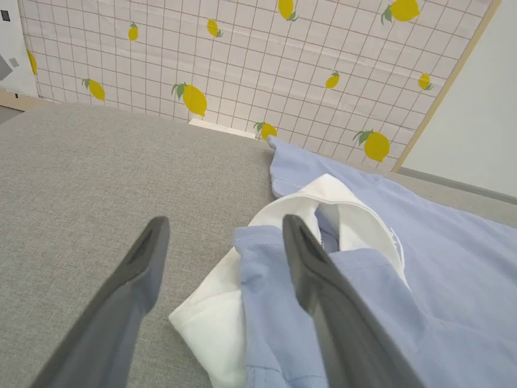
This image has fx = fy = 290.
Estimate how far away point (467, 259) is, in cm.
29.4
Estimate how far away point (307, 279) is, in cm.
8.1
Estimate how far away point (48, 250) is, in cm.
22.8
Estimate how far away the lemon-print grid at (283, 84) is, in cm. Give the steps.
Real span ≈ 126.7 cm
Opposite edges: (38, 84), (443, 84)
Apparent span = 443 - 38 = 405 px
Distance from the camera = focal length * real span / apparent span = 290 * 126.7 / 405 = 90.7 cm
